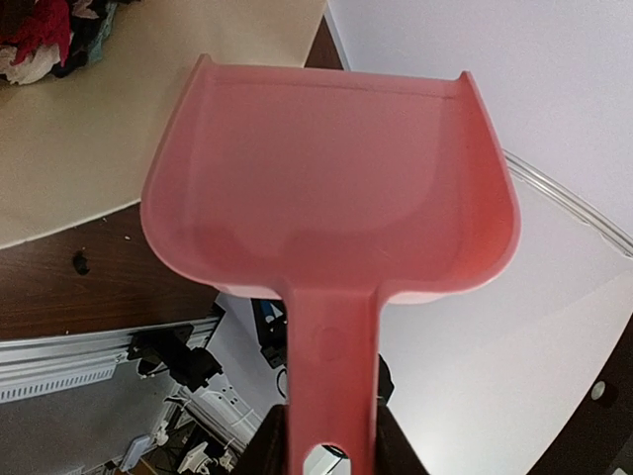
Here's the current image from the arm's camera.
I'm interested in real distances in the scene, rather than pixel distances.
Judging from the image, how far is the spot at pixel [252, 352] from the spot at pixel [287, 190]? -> The direct distance between the spot at pixel [252, 352] and the spot at pixel [287, 190] works out to 781 mm.
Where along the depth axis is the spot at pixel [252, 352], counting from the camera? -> Along the camera's viewing axis, the spot at pixel [252, 352] is 843 mm out.
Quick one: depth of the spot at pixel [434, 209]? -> The camera sees the spot at pixel [434, 209] at a depth of 143 mm.
